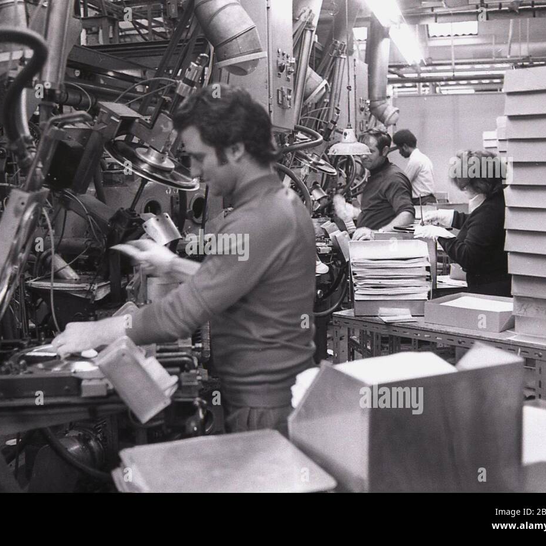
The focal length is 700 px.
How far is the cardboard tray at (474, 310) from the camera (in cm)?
286.7
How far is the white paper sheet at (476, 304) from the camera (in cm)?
301.4
